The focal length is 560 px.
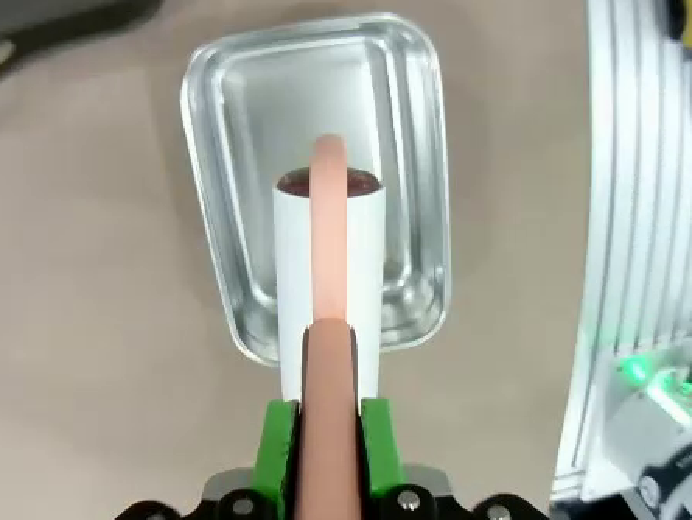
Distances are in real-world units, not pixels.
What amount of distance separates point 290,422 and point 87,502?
0.394 metres

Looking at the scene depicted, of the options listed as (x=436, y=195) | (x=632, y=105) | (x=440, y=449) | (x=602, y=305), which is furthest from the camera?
(x=602, y=305)

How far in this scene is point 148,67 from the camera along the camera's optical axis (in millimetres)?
303

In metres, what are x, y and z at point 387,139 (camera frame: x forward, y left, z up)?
(0.337, -0.026, 0.073)

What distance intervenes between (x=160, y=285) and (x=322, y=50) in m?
0.181

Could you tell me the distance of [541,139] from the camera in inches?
13.75

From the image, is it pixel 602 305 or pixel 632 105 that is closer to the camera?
pixel 632 105

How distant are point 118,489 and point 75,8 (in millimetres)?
369

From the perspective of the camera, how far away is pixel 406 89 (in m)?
0.315

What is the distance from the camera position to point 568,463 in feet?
2.235

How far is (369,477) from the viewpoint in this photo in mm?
117

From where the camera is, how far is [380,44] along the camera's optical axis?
311mm

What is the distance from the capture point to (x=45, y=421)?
0.386m

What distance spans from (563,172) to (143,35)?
28.0 cm

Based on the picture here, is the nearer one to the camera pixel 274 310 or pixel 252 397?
pixel 274 310

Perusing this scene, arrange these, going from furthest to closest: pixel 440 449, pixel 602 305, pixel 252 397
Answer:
pixel 602 305
pixel 440 449
pixel 252 397

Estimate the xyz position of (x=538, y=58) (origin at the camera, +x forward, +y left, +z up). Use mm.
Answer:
(328, -122, 127)

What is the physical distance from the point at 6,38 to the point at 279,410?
0.286 m

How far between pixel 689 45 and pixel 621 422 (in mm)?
446

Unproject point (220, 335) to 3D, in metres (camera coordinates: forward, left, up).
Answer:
(0.376, 0.086, -0.051)

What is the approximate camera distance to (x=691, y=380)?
23.40 inches

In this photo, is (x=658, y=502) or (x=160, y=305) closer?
(x=160, y=305)

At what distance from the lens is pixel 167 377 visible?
1.257 ft
